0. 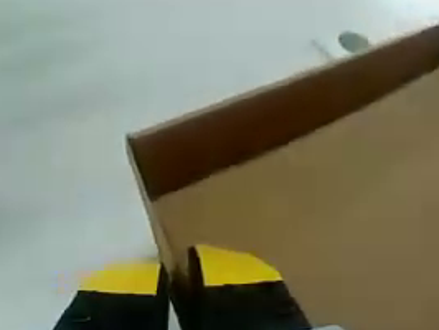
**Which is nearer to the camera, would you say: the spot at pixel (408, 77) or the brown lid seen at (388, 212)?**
brown lid seen at (388, 212)

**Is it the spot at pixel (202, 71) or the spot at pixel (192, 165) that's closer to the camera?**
spot at pixel (192, 165)

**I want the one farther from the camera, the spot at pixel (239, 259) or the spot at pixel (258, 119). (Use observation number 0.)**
spot at pixel (258, 119)

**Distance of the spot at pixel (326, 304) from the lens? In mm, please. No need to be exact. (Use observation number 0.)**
138

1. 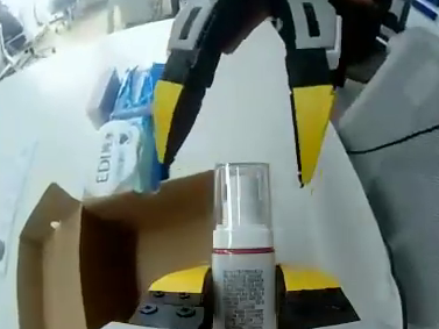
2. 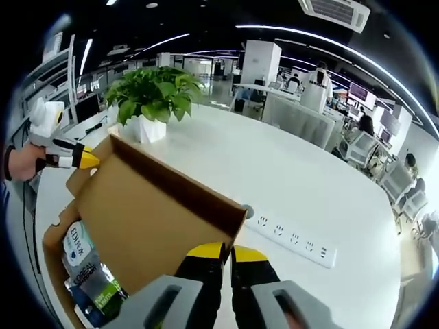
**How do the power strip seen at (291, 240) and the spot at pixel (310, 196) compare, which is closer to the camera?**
power strip seen at (291, 240)

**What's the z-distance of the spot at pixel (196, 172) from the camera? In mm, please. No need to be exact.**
398

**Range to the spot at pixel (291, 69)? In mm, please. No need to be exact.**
4313

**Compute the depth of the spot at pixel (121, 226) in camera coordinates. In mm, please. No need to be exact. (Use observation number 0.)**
226

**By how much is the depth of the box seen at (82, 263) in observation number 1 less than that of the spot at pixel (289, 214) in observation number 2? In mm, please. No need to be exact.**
130

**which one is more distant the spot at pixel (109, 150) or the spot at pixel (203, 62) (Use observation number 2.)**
spot at pixel (203, 62)

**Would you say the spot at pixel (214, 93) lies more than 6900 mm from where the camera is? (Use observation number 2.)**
no

